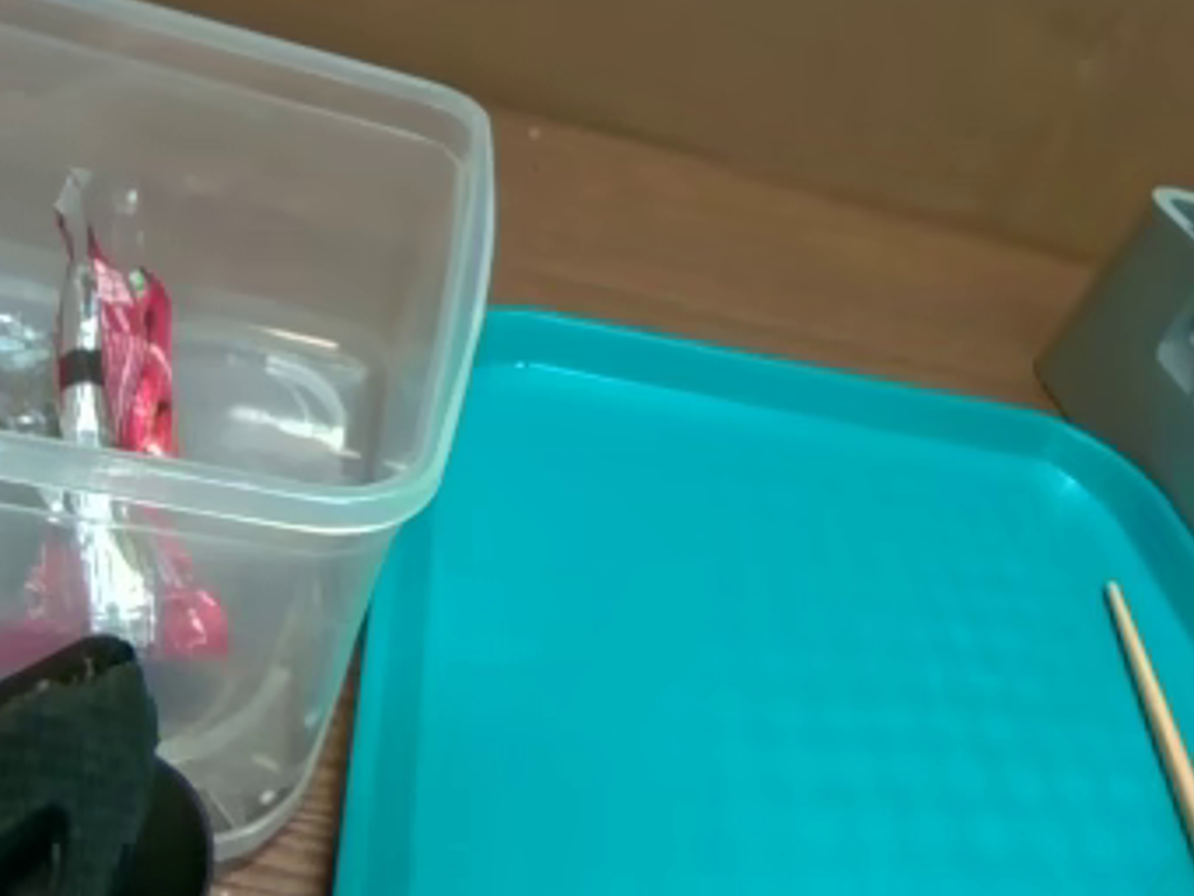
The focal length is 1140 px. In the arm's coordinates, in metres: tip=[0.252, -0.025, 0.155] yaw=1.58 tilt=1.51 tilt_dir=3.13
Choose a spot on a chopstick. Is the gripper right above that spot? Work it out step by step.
Chopstick: at (1181, 782)
Where the gripper would land: below the image
Gap right in the image ≈ 0.209 m
Gap up in the image ≈ 0.157 m
Image right, in the arm's axes = (cos(yaw), sin(yaw)) = (cos(1.58), sin(1.58)) = (-0.009, 1.000)
Image up, in the arm's axes = (-sin(yaw), cos(yaw)) = (-1.000, -0.009)
Move = gap right × image right + gap up × image up = 0.209 × (-0.009, 1.000) + 0.157 × (-1.000, -0.009) = (-0.159, 0.208) m
New position = tip + move = (0.252, -0.025) + (-0.159, 0.208) = (0.093, 0.183) m
Length of the move = √((-0.159)² + 0.208²) = 0.262 m
Lined up (within 0.02 m)? 0.262 ≥ 0.02, so no
